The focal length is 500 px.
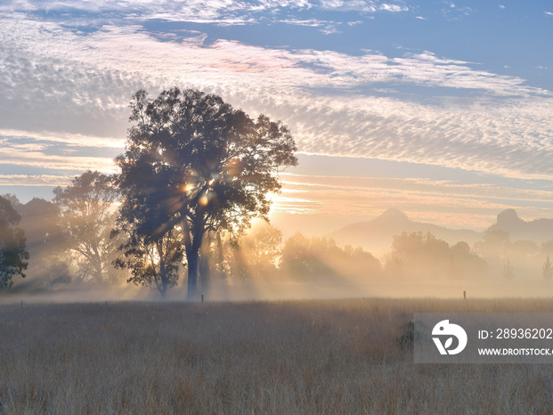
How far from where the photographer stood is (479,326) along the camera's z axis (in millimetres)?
13959

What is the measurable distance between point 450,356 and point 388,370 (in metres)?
2.60

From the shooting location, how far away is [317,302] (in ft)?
83.2

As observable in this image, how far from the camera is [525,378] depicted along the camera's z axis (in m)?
7.88

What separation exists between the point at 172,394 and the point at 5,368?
3.73 metres

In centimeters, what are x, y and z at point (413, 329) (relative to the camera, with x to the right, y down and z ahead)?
(329, 294, 1197)

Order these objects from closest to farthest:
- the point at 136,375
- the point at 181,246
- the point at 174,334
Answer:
1. the point at 136,375
2. the point at 174,334
3. the point at 181,246

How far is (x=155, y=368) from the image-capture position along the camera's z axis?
27.9ft

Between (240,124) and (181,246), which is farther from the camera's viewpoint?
(181,246)

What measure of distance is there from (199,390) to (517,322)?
11.0 meters

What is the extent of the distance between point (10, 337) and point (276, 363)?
27.7 ft

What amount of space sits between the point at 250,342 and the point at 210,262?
212 feet

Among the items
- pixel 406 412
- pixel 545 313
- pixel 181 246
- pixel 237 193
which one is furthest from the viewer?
pixel 181 246

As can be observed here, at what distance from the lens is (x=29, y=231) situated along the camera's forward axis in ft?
212

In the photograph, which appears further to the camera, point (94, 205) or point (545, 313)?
point (94, 205)

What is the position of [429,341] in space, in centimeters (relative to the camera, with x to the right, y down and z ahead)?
(360, 315, 1173)

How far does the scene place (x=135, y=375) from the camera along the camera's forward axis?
8.00 m

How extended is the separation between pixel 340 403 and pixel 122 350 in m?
6.37

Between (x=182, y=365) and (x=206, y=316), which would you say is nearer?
(x=182, y=365)

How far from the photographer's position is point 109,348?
11008 mm

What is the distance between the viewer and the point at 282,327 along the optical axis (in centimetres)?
1430

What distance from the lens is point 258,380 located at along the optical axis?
7.83 m

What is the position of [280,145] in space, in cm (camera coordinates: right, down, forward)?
(26, -460, 3697)
